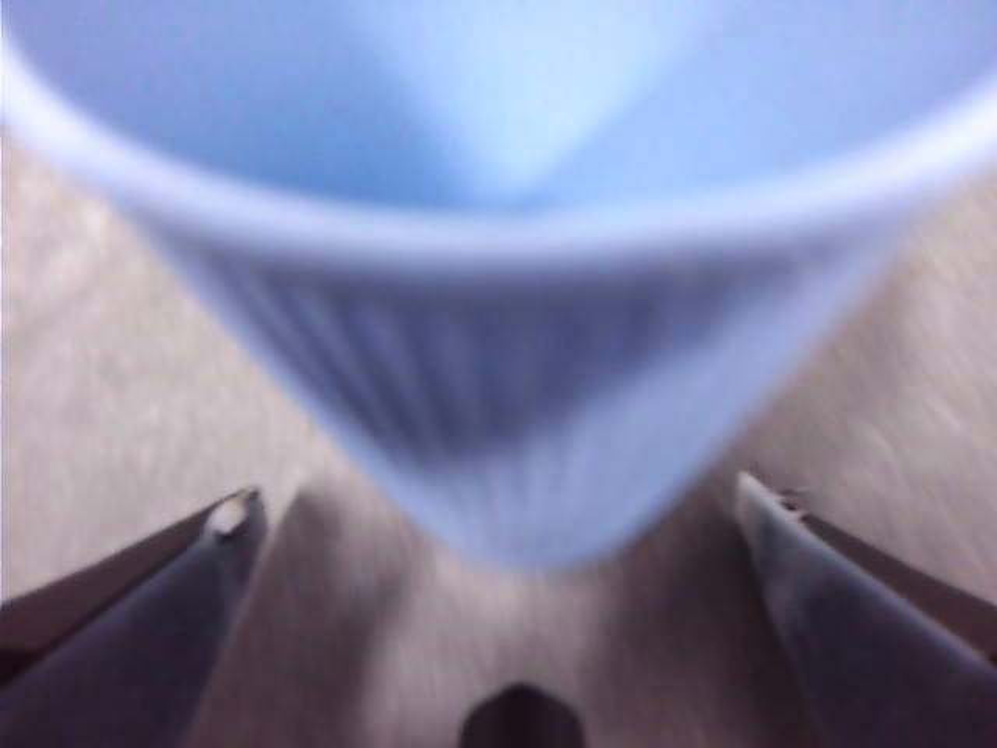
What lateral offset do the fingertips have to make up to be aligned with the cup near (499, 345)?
Left 0.2 cm
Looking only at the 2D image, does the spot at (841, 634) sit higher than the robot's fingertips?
No
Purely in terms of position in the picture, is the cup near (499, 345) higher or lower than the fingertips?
Higher
